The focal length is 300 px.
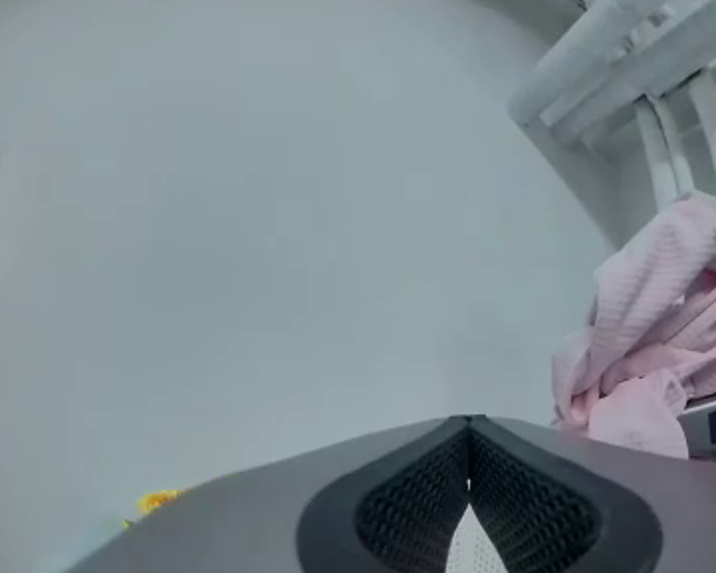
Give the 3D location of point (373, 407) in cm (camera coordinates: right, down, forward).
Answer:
(2.3, 24.6, 60.5)

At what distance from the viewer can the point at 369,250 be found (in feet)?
2.157

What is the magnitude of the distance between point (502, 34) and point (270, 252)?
3.935 feet

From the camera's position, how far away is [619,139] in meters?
0.756

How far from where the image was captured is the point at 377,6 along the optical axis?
31.20 inches

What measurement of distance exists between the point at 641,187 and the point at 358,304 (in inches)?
43.23

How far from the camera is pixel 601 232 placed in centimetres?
77.1

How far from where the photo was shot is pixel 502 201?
2.388ft

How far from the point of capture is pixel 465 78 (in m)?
0.790

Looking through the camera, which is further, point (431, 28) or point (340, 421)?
point (431, 28)

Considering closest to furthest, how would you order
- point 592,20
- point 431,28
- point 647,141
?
point 592,20 → point 647,141 → point 431,28

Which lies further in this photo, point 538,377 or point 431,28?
point 431,28

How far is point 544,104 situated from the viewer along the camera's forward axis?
711mm

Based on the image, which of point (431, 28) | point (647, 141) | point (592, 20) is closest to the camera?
point (592, 20)

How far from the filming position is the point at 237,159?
655 millimetres

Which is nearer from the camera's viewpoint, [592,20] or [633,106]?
[592,20]

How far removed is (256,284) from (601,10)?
3.344 ft

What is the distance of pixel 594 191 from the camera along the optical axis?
798 mm

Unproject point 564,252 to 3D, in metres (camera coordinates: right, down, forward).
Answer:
(0.597, -0.097, 0.732)

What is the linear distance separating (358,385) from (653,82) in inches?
43.22

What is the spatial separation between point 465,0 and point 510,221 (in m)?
1.011

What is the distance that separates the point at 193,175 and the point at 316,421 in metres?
0.565

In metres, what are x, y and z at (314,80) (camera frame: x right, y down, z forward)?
(-0.144, -0.523, 0.710)
